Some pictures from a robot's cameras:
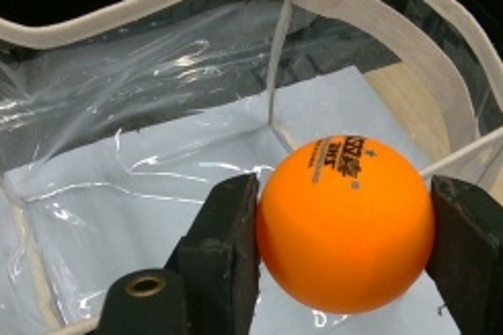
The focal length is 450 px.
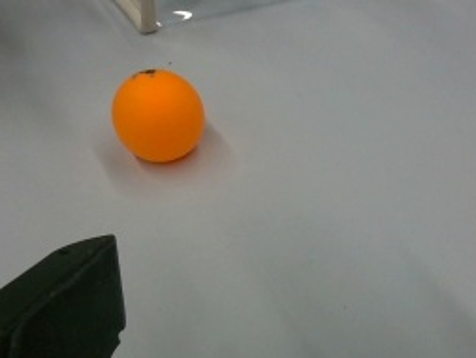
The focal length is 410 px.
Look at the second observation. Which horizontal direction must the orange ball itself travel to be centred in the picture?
right
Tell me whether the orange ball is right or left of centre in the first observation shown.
right
